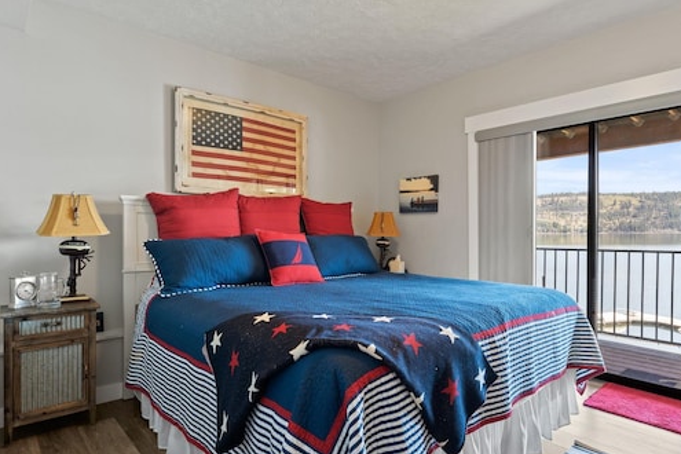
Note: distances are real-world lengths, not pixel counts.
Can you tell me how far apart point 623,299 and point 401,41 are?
9.43 ft

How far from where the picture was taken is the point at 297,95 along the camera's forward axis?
391 centimetres

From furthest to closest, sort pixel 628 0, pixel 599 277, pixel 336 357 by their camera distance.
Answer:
1. pixel 599 277
2. pixel 628 0
3. pixel 336 357

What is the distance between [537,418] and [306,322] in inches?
52.4

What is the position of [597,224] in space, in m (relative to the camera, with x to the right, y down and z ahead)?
(1.95, -0.01, 3.15)

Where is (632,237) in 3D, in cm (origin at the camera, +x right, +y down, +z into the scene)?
(219, 8, 310)

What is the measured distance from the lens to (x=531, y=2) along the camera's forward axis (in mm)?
2621

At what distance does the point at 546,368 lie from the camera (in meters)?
1.99

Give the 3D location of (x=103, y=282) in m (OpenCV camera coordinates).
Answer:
(-1.55, 0.37, 2.78)

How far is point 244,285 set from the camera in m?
2.56

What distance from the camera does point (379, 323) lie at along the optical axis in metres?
1.48

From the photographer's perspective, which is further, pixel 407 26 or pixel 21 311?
pixel 407 26

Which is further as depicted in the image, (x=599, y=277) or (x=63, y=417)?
(x=599, y=277)

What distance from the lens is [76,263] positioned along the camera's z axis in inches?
102

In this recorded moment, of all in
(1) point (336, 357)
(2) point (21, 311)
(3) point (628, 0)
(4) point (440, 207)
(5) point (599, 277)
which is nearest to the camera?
(1) point (336, 357)

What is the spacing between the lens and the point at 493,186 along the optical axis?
362cm

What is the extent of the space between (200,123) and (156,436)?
216 cm

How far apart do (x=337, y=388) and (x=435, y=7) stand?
2479 millimetres

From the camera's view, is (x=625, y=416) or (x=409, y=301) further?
(x=625, y=416)

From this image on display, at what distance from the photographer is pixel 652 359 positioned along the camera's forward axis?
328cm

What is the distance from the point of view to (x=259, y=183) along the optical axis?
11.7ft

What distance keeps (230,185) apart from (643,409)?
324 centimetres

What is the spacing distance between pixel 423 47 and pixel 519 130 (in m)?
1.01
